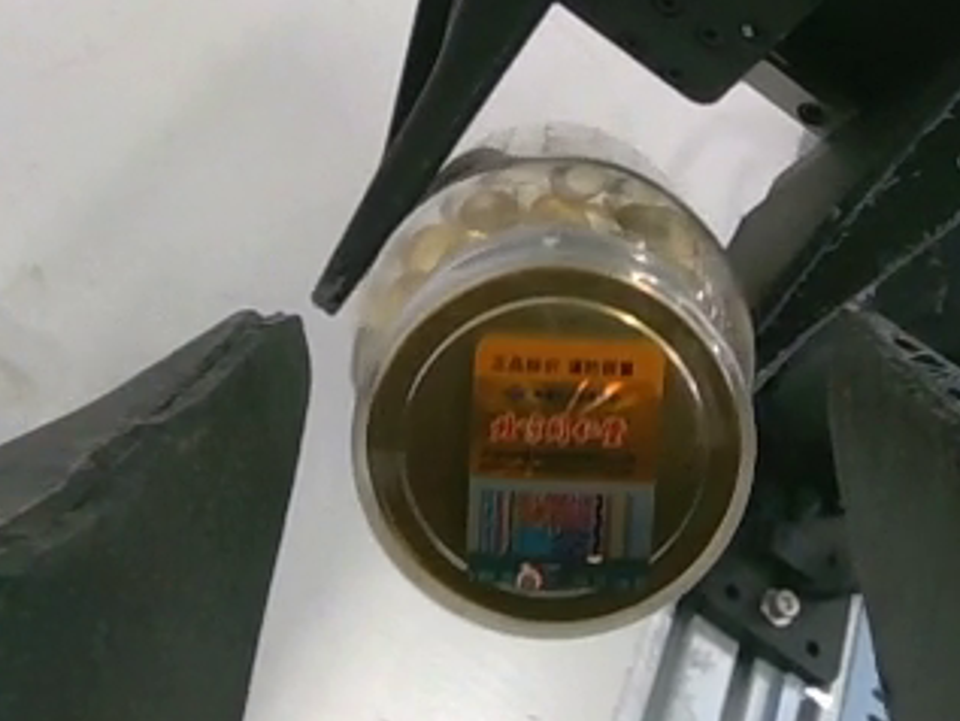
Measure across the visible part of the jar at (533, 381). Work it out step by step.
Physical size ≈ 3.9 cm
Opposite edges: (355, 381), (749, 381)
Size in pixels = 749 − 355 = 394 px
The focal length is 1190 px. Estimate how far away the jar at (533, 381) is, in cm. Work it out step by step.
Distance from the camera = focal length × physical size / size in pixels = 1190 × 3.9 / 394 = 11.8 cm
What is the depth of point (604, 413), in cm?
11.6
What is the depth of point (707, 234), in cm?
14.8
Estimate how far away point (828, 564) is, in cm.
46.2
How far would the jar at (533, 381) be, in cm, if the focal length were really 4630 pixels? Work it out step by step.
Distance from the camera = focal length × physical size / size in pixels = 4630 × 3.9 / 394 = 45.8 cm
